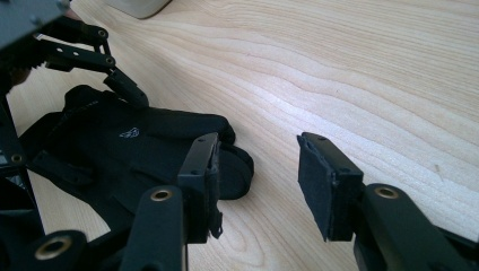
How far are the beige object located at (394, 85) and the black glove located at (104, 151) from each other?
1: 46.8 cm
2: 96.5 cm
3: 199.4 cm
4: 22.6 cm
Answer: 4
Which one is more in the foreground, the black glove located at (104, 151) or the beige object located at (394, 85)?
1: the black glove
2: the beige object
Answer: 2
